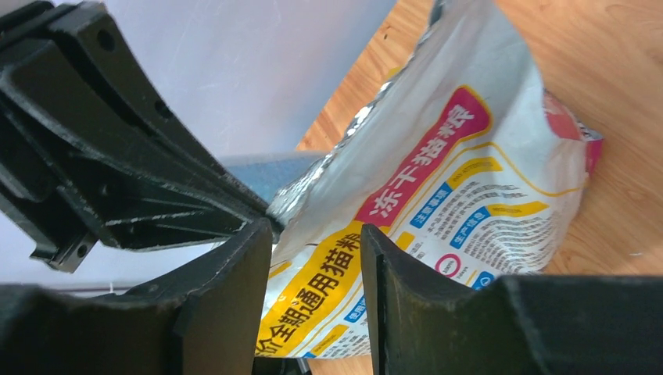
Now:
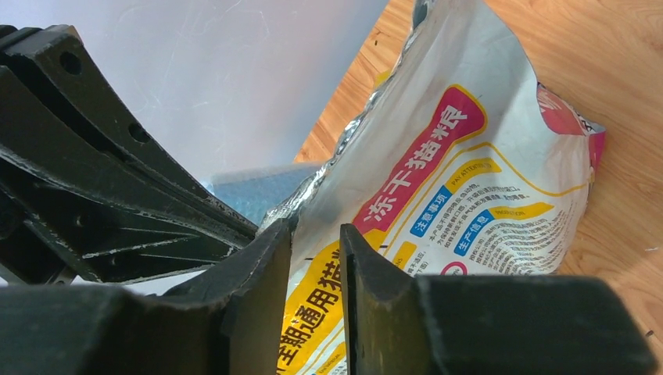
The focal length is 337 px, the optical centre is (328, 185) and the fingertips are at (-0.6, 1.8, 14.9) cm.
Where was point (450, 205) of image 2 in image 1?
[450, 201]
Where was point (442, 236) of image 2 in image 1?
[440, 229]
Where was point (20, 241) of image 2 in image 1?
[52, 205]
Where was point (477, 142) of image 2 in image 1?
[481, 142]
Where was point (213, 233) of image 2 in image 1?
[229, 207]
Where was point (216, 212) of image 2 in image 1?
[232, 188]
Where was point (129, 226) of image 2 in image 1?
[150, 197]
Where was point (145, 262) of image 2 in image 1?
[161, 232]
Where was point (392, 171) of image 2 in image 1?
[399, 166]
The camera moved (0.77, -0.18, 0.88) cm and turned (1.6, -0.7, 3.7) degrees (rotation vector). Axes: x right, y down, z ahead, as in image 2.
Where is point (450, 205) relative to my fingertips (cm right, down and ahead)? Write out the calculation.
In image 1: (450, 201)
Lens distortion: small
Without the rotation = (450, 201) rotated by (-1.6, 0.7, -3.7) degrees = (456, 202)
Parallax in x = 456 - 450 = 6 px, too small to triangulate
Depth ≈ 18.6 cm
Right of the camera = (x - centre x) × depth / focal length = (450 - 328) × 18.6 / 337 = 6.7 cm
Down from the camera = (y - centre y) × depth / focal length = (205 - 185) × 18.6 / 337 = 1.1 cm
From the fingertips = (right, down, depth) - fingertips = (6.7, 1.1, 18.6) - (-0.6, 1.8, 14.9) = (7.3, -0.7, 3.7) cm
Would closing now pinch that exact spot? no
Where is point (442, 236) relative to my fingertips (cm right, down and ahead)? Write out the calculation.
In image 1: (440, 229)
Lens distortion: small
Without the rotation = (440, 229) rotated by (-1.6, 0.7, -3.7) degrees = (448, 231)
Parallax in x = 448 - 442 = 6 px, too small to triangulate
Depth ≈ 19.6 cm
Right of the camera = (x - centre x) × depth / focal length = (442 - 328) × 19.6 / 337 = 6.6 cm
Down from the camera = (y - centre y) × depth / focal length = (236 - 185) × 19.6 / 337 = 3.0 cm
From the fingertips = (right, down, depth) - fingertips = (6.6, 3.0, 19.6) - (-0.6, 1.8, 14.9) = (7.2, 1.2, 4.7) cm
Would closing now pinch that exact spot? no
